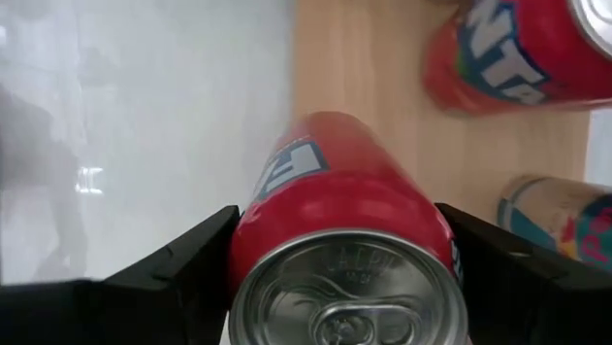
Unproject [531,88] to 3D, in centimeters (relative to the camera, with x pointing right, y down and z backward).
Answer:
(8.4, -3.1, -11.6)

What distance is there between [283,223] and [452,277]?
0.136 feet

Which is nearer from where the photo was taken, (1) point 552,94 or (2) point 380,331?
(2) point 380,331

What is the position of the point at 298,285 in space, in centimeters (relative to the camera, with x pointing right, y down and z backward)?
(-0.2, 2.6, -7.3)

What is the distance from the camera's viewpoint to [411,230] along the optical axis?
73 millimetres

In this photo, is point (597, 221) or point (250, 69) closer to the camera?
point (597, 221)

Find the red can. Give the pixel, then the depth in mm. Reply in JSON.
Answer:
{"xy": [346, 241], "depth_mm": 71}

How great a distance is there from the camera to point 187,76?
0.265m

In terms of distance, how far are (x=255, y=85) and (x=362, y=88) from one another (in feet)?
0.314

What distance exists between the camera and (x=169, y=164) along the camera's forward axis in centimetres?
27.3

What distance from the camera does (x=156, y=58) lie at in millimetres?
265

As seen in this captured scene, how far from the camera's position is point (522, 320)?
68 millimetres

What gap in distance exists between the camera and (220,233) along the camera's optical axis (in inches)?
3.26

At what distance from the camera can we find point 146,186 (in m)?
0.276

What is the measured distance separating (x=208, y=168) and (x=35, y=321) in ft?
0.799

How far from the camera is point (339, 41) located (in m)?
0.210

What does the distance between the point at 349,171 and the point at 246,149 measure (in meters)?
0.197

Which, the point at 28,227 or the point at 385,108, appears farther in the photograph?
the point at 28,227
